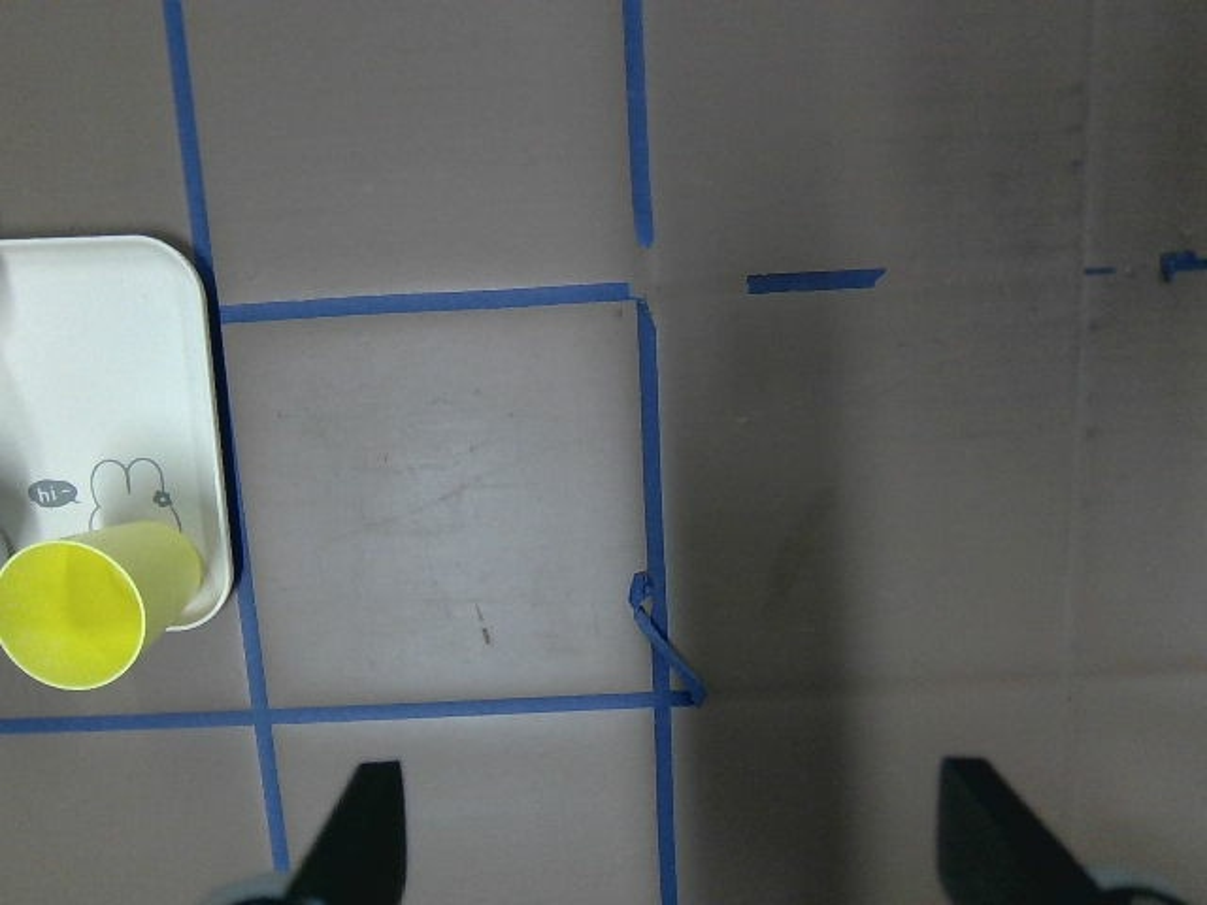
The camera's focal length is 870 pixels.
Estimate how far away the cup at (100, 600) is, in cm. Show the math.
Real span ≈ 7.3 cm
Edges: (84, 534), (118, 675)
Span in pixels = sqrt((118 - 84)^2 + (675 - 534)^2) = 145 px
Depth = focal length * real span / span in pixels = 870 * 7.3 / 145 = 43.8 cm
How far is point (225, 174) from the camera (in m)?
0.470
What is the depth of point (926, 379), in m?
0.484
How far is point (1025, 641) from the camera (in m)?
0.511
